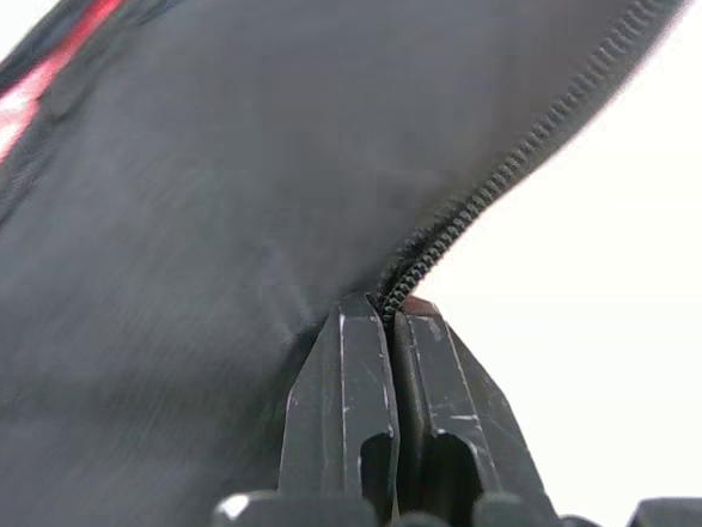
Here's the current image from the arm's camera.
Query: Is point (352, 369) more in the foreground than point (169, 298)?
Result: Yep.
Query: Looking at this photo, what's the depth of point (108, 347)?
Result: The distance between the lens and point (108, 347) is 104 millimetres.
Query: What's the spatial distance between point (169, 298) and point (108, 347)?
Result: distance from point (169, 298) to point (108, 347) is roughly 18 millimetres
